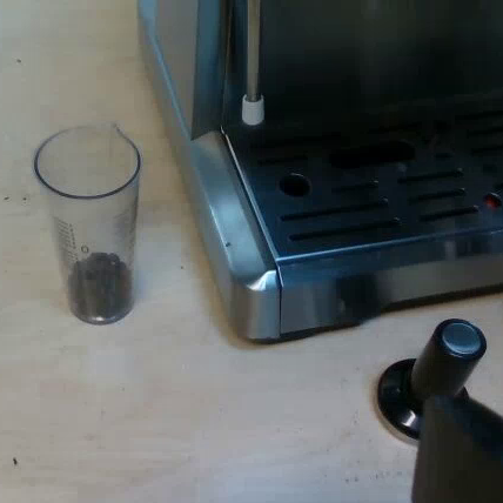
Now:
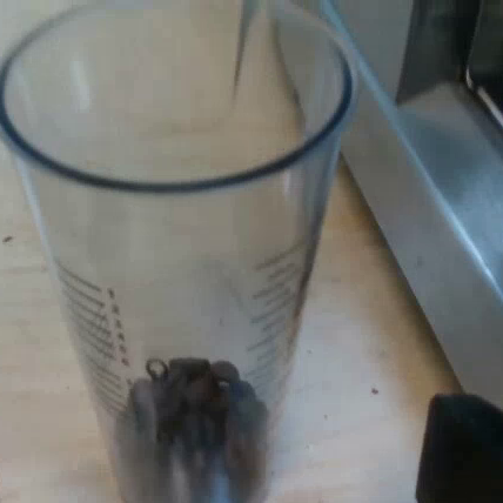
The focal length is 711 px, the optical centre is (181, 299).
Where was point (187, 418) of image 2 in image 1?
[96, 269]
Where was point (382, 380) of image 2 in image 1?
[185, 263]
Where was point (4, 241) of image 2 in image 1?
[4, 199]
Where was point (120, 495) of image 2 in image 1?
[71, 311]
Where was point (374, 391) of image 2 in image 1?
[181, 267]
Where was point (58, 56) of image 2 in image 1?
[51, 149]
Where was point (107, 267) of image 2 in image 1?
[70, 217]
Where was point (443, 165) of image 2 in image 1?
[205, 170]
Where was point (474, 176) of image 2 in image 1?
[216, 176]
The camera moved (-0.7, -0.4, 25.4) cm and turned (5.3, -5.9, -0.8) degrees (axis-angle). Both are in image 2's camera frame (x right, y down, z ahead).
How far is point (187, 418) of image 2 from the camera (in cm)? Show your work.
In image 1: (96, 269)
Lens distortion: small
With the camera's turn undone = (96, 269) rotated by (-5.3, 5.9, 0.8) degrees = (170, 334)
Parallax in y = 334 − 418 = -84 px
Pixels from centre = 334 − 299 = 35 px
Depth = (focal length × move down − pixels from centre × move ahead) ÷ parallax = (711 × (-0.4) − 35 × 25.4) ÷ (-84) = (-284.4 − 889) ÷ (-84) = -1173.4 ÷ (-84) = 14.0 cm
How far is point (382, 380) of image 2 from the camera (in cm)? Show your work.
In image 1: (185, 263)
Lens distortion: small
With the camera's turn undone = (185, 263) rotated by (-5.3, 5.9, 0.8) degrees = (259, 329)
Parallax in x = 259 − 382 = -123 px
Pixels from centre = 259 − 181 = 78 px
Depth = (focal length × move right − pixels from centre × move ahead) ÷ parallax = (711 × (-0.7) − 78 × 25.4) ÷ (-123) = (-497.7 − 1981.2) ÷ (-123) = -2478.9 ÷ (-123) = 20.2 cm
